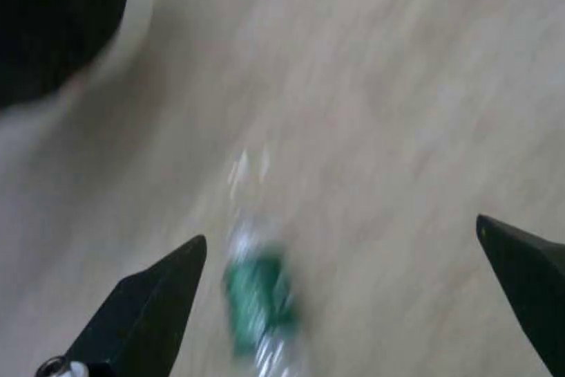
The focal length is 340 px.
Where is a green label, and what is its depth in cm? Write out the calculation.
Pixel: (261, 303)
Edge pixels: (228, 308), (292, 296)
Span in pixels = sqrt((292 - 228)^2 + (308 - 296)^2) = 65 px
Actual span: about 6.2 cm
Depth = focal length * actual span / span in pixels = 340 * 6.2 / 65 = 32.4 cm
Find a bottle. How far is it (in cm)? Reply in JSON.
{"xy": [271, 353], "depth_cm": 32.4}
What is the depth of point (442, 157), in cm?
36.8
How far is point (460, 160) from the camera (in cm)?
36.2
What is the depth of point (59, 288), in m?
0.418
